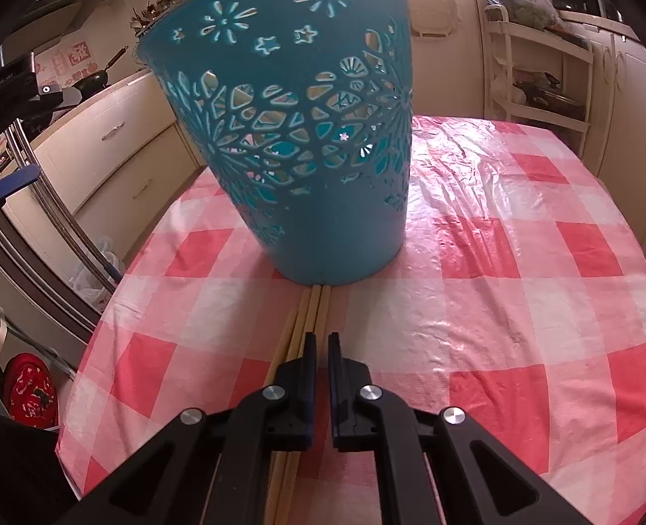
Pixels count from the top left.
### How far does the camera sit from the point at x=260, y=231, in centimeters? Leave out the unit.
13.8

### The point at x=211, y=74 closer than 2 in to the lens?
No.

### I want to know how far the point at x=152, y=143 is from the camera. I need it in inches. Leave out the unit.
40.3

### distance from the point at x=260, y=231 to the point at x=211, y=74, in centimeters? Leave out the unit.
8.6

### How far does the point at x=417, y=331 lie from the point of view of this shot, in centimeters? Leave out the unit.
12.9

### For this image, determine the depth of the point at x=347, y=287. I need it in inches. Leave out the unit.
6.2

